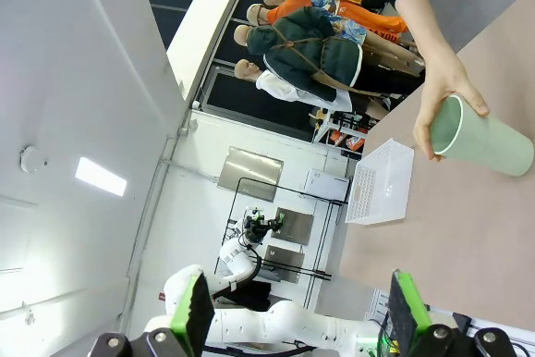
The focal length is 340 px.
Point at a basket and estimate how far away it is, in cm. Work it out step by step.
Location: (379, 197)
Opposite edges: (374, 222), (387, 141)
Size in the image = sqrt((387 - 374)^2 + (222 - 141)^2) = 82 px
Physical size: about 22.7 cm
Distance = focal length * physical size / size in the image = 340 * 22.7 / 82 = 94.1 cm
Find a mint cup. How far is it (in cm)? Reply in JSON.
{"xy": [463, 136], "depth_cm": 40.1}
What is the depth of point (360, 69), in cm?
217.9
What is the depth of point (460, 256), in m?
0.560
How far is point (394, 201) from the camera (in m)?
0.906
